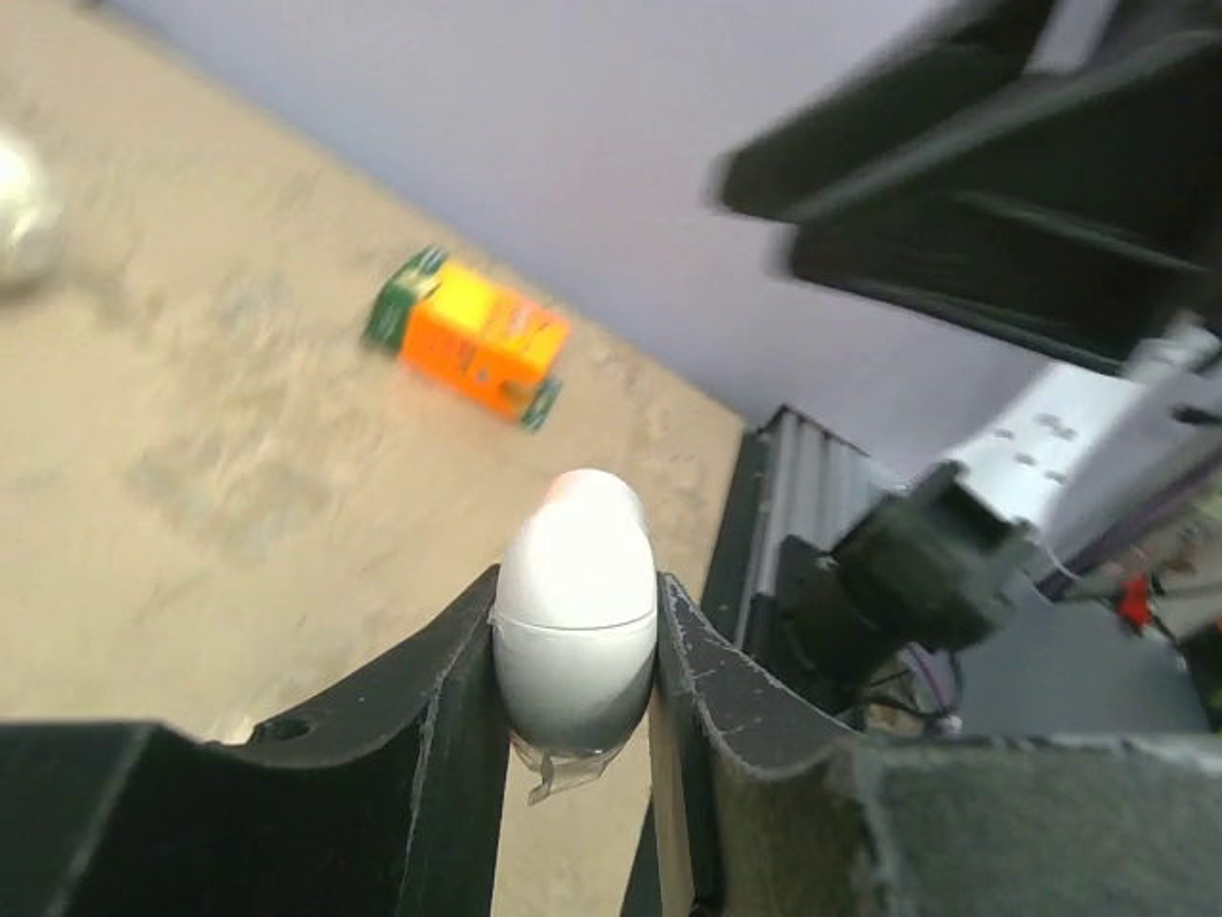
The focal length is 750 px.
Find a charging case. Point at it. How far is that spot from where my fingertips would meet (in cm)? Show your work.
Where the fingertips would meet: pixel (581, 587), depth ≈ 14.8 cm
Charging case: pixel (575, 602), depth ≈ 10.8 cm
Forward = object depth − fingertip depth = 10.8 − 14.8 = -4.0 cm
Right of the fingertips ≈ 0.1 cm
Down from the fingertips ≈ -0.4 cm
Distance = √(forward² + right² + down²) = √((-4.0)² + 0.1² + (-0.4)²) = 4.0 cm
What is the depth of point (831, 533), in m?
0.602
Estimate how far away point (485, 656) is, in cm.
10.4
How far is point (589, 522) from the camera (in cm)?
12.5
